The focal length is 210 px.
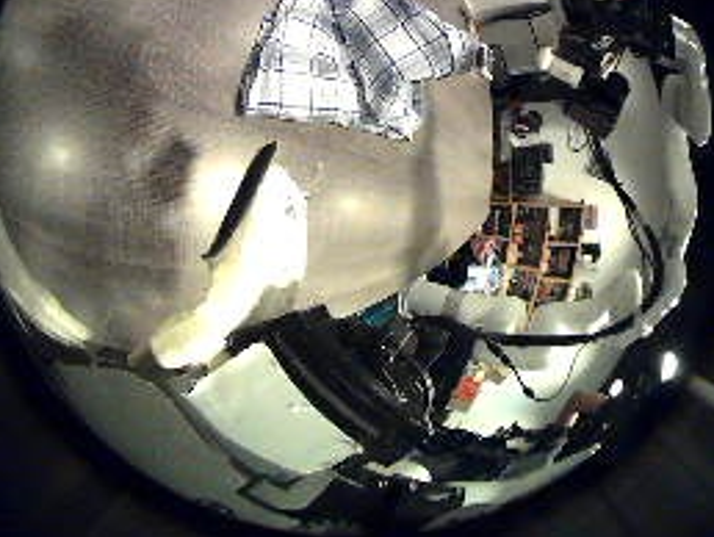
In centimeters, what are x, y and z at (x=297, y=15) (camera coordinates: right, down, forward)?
(-6.4, -23.0, 9.2)

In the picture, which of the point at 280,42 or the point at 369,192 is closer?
the point at 280,42

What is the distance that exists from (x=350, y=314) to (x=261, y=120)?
0.292 meters

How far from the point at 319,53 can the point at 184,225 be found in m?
0.212

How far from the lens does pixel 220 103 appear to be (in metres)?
0.117

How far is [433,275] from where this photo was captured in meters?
2.443

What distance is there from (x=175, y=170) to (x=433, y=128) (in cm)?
45.2

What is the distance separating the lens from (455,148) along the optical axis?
462mm

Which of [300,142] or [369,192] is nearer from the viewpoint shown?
[300,142]

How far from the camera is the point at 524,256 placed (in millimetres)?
2066

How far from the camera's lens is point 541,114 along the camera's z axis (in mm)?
1423

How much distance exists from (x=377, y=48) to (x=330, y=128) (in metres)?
0.110

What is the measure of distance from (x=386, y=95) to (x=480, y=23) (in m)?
2.629

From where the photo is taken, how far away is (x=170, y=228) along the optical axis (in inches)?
5.54

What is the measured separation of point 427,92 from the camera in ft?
1.008

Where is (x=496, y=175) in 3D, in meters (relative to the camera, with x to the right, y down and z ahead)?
(1.658, -0.896, 2.017)

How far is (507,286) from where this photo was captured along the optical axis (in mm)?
2245

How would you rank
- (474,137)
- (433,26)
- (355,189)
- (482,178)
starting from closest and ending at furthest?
(433,26) → (355,189) → (474,137) → (482,178)

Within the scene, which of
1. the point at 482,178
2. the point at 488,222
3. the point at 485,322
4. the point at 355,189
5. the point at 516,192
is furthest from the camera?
the point at 488,222

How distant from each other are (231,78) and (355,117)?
0.143m

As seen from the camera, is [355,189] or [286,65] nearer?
[286,65]

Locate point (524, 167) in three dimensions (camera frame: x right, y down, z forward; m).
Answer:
(1.800, -0.830, 1.680)

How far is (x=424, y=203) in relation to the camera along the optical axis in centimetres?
40.8
